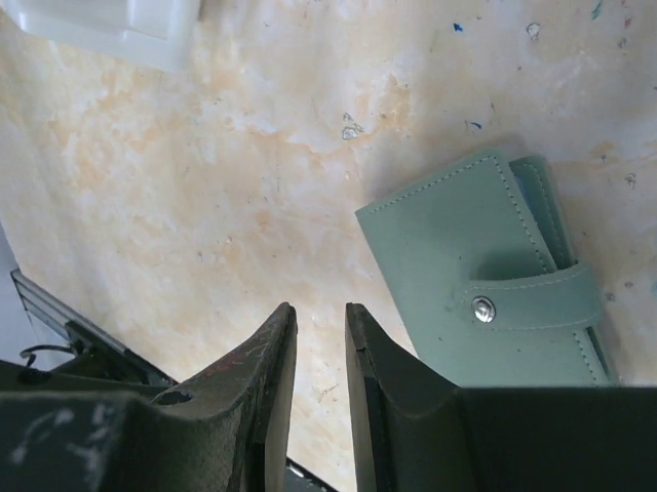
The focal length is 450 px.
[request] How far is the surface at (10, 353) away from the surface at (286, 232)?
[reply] ~73.5 cm
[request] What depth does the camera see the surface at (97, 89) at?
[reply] ~33.0 cm
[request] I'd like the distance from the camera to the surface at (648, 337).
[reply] ~15.3 cm
